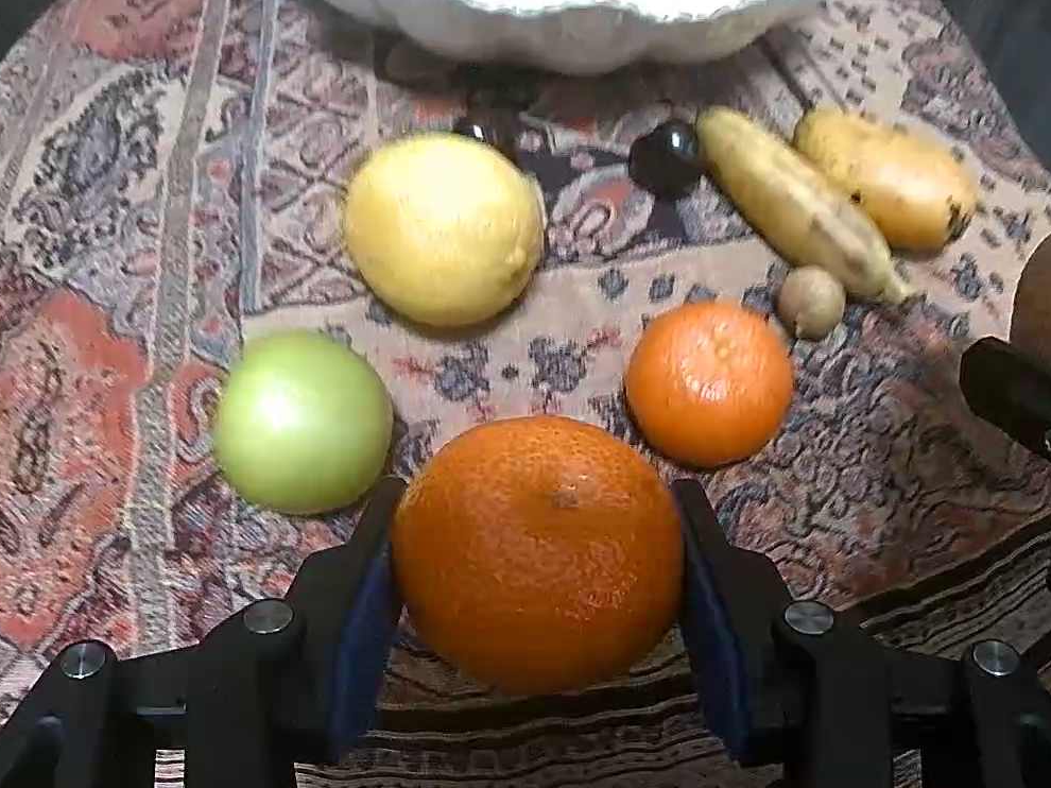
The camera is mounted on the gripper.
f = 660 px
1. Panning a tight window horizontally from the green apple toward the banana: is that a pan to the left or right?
Right.
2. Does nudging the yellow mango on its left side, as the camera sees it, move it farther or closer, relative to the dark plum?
Farther.
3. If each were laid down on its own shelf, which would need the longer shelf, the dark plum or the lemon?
The lemon.
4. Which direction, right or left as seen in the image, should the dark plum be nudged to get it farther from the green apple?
Right.
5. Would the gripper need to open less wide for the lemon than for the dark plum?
No.
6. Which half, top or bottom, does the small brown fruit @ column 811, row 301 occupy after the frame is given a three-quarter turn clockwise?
Top.
